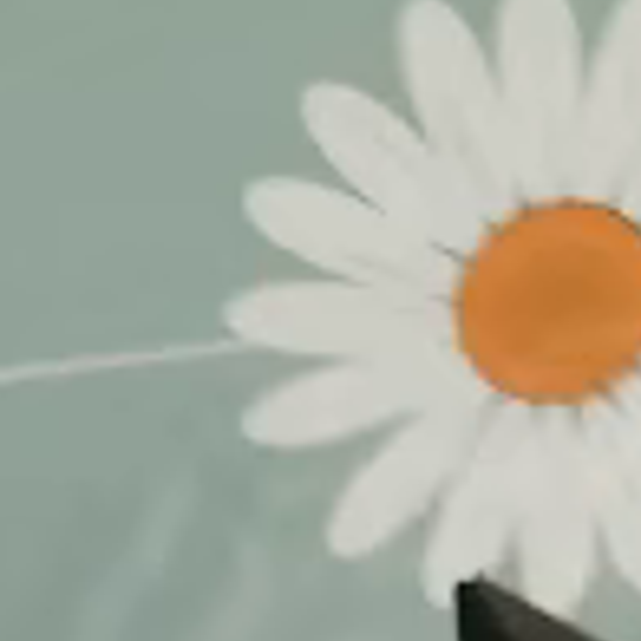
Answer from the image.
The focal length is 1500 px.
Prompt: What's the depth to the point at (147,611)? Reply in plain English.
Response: About 283 mm from the camera.

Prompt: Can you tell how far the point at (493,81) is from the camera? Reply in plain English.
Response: Somewhere near 269 mm.

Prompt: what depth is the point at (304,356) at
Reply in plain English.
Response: 276 mm or so.

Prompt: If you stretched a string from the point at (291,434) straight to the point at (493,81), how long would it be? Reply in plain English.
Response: That's roughly 73 mm.

